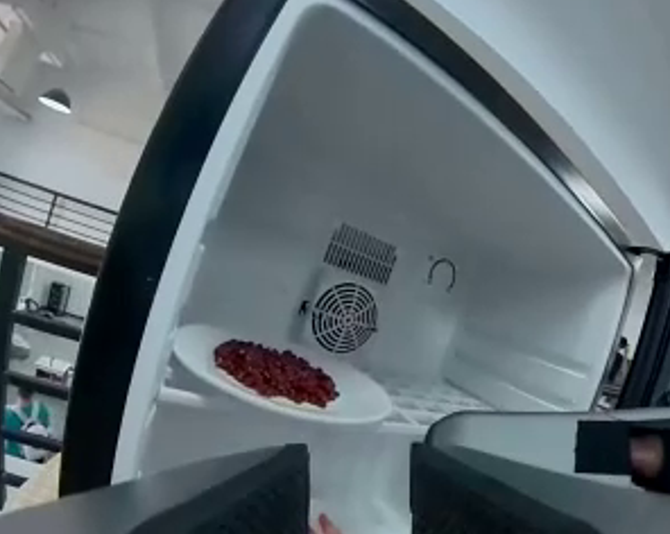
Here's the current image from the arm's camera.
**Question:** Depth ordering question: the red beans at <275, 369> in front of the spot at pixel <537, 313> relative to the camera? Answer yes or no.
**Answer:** yes

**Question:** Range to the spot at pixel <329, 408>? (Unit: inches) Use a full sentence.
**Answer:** Relative to the camera, the spot at pixel <329, 408> sits at a depth of 7.9 inches.

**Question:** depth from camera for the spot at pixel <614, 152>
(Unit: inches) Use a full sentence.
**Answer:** Seen from the camera, the spot at pixel <614, 152> lies at a depth of 61.8 inches.

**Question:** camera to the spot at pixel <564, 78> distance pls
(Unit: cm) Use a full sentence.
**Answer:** The camera sees the spot at pixel <564, 78> at a depth of 134.5 centimetres.

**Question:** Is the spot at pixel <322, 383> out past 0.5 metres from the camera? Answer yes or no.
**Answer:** no

